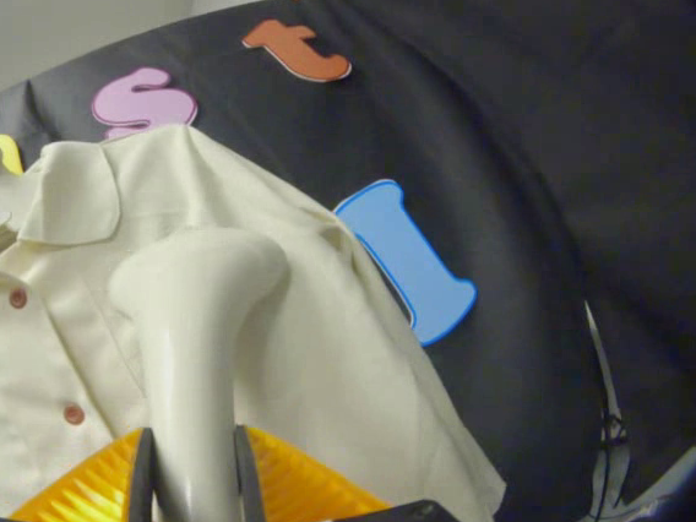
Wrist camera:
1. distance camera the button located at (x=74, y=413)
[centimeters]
roughly 17.3 centimeters
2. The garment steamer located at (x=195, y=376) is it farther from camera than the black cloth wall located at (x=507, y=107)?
no
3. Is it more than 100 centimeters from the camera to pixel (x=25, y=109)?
no
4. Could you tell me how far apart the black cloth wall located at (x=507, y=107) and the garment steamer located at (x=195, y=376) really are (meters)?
roughly 0.904 meters
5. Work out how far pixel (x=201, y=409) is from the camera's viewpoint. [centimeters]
roughly 12.6 centimeters
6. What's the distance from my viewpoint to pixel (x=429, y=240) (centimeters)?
roughly 70.1 centimeters
